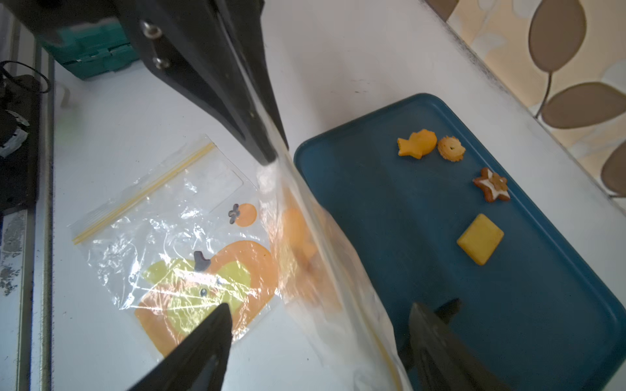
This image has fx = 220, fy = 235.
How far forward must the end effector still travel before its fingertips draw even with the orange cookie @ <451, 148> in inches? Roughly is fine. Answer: 10 inches
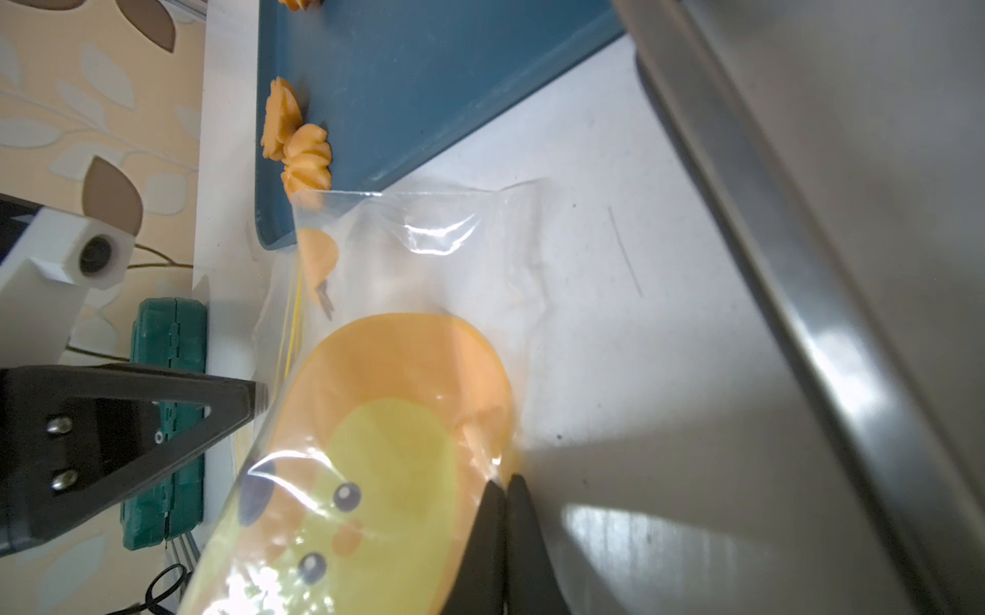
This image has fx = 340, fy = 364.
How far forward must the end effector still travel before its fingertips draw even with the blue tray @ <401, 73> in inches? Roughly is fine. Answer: 4 inches
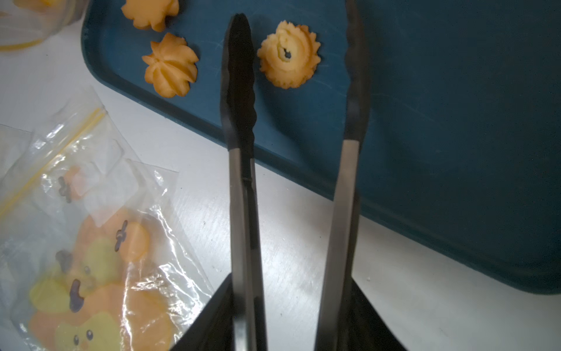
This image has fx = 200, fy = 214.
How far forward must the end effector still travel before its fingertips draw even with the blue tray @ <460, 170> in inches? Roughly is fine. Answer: 2 inches
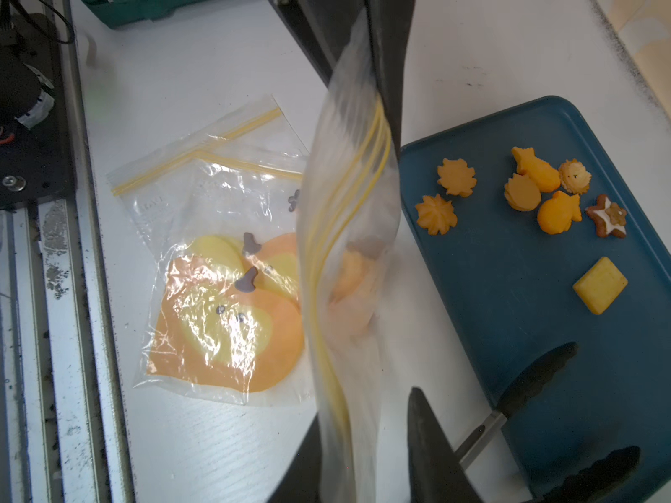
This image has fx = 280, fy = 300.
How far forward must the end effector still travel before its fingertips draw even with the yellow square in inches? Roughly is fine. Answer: 7 inches
